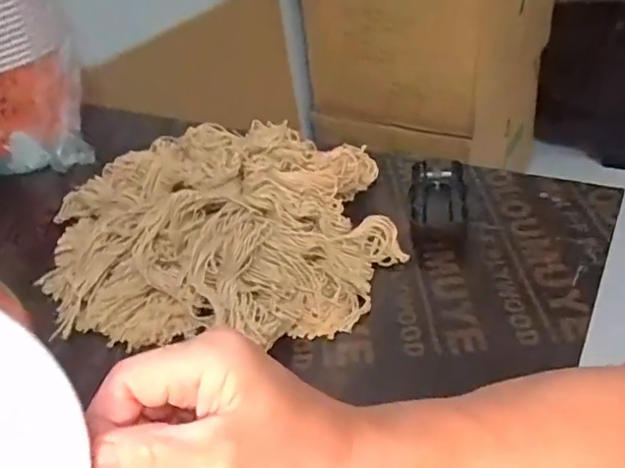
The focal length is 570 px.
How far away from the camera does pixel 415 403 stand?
0.926ft

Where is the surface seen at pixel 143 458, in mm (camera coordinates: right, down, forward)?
(-66, 88, 224)

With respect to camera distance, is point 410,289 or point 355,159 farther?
point 355,159

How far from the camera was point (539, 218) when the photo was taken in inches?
20.76

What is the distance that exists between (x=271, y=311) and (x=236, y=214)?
100 millimetres

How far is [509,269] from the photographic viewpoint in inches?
18.76

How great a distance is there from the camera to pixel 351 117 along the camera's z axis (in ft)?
4.817

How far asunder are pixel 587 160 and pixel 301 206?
189.3 centimetres

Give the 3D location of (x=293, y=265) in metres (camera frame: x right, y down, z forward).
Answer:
(-0.015, 0.026, 0.458)

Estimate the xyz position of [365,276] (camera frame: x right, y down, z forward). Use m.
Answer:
(0.044, 0.036, 0.476)

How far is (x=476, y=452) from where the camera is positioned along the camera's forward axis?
0.262 meters

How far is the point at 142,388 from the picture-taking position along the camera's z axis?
0.235m

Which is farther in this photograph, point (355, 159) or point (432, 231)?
point (355, 159)

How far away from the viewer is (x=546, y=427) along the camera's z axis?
0.932 ft

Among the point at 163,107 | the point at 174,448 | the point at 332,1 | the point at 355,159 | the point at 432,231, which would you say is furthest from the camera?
the point at 163,107

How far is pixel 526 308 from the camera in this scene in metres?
0.439

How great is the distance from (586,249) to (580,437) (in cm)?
24.3

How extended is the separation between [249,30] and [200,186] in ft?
2.729

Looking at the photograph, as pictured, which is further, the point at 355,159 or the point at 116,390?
the point at 355,159

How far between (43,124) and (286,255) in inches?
15.53

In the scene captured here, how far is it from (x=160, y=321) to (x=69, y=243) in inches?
6.18

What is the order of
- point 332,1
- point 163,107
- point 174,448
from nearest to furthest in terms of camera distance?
point 174,448
point 332,1
point 163,107

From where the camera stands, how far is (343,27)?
1334 millimetres
